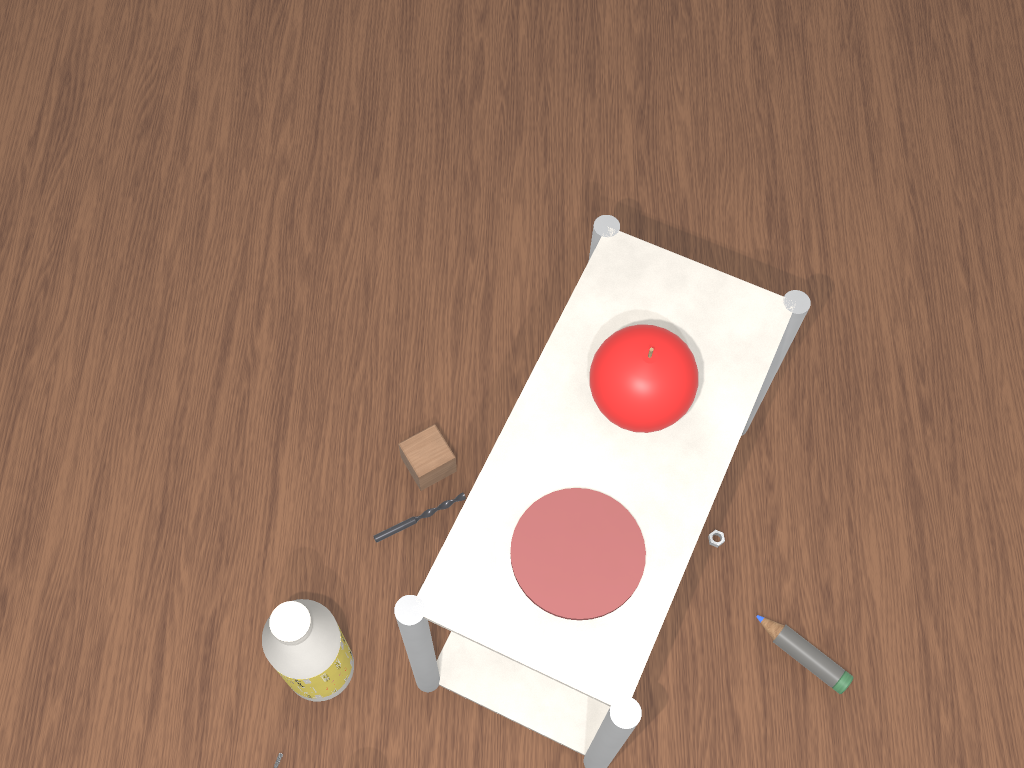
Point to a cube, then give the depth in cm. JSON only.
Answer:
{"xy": [427, 457], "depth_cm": 104.2}

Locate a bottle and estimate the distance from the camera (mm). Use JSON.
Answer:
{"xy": [308, 649], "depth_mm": 872}

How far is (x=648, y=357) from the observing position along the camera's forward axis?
2.567 ft

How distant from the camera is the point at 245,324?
3.736ft

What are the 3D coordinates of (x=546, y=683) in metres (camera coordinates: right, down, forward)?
(0.029, 0.254, 0.992)

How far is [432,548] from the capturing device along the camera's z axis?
1046 millimetres

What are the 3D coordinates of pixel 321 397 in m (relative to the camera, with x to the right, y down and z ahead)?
(-0.181, 0.013, 1.107)

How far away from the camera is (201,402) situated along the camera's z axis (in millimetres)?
1103

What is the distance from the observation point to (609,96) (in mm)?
1263

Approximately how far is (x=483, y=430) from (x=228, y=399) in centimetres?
24.3

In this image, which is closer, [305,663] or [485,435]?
[305,663]

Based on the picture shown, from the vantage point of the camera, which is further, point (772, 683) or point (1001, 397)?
point (1001, 397)

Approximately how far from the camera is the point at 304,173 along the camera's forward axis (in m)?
1.215

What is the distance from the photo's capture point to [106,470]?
107.3 centimetres

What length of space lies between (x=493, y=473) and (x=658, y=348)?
14.5 centimetres

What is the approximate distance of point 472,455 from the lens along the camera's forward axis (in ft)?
3.557

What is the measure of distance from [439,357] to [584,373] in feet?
0.983

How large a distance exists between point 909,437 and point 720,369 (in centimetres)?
33.3

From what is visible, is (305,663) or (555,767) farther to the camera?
(555,767)
